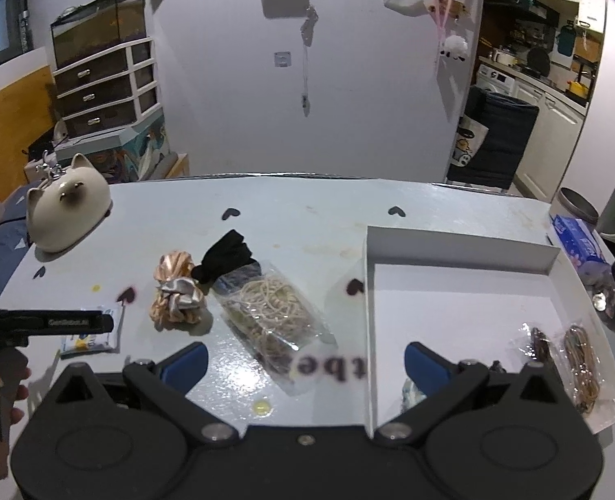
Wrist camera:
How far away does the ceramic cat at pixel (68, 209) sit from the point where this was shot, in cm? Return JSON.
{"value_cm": 38.5}
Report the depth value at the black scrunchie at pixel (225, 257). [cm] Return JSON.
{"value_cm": 34.2}
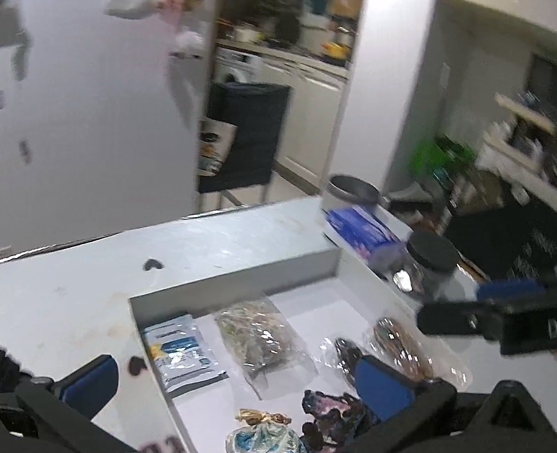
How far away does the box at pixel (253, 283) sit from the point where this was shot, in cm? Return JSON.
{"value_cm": 46.7}
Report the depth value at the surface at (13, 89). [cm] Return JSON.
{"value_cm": 76.1}
